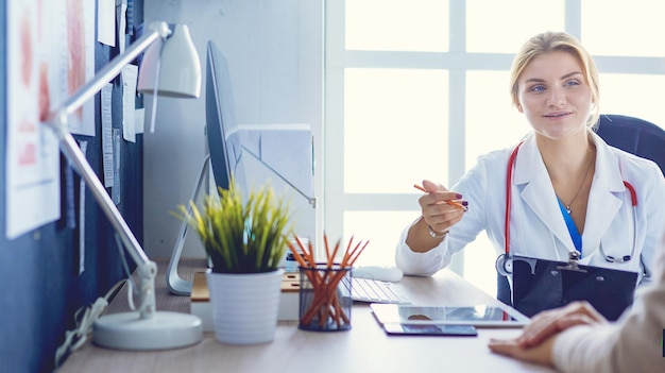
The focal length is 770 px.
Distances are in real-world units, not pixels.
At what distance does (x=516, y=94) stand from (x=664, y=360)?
1493 millimetres

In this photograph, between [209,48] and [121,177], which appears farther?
[121,177]

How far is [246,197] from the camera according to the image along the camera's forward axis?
60.6 inches

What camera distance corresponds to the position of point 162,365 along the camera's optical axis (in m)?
0.91

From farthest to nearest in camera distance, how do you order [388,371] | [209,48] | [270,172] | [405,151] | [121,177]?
[405,151] → [270,172] → [121,177] → [209,48] → [388,371]

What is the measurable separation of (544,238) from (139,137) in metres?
1.14

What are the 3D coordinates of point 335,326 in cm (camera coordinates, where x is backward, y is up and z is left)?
(-112, -20, 0)

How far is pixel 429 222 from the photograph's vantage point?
1749 mm

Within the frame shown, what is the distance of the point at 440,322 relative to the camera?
3.80ft

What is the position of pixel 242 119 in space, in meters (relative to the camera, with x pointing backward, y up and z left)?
(-2.32, 0.20, 0.27)

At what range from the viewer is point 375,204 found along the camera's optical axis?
2.56 metres

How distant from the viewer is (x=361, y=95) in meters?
2.54

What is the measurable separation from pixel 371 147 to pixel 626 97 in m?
0.90

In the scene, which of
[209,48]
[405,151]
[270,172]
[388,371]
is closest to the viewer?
[388,371]

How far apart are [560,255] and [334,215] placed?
0.82 m

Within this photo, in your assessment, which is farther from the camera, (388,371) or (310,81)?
(310,81)

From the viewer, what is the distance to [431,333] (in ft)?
3.56

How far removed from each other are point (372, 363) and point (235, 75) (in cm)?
153

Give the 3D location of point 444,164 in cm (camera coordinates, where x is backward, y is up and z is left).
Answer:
(-258, 8, -38)

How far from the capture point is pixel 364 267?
66.0 inches

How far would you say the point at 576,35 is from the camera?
2580 mm

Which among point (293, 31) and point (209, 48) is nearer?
point (209, 48)

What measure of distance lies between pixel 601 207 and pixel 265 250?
1216 mm
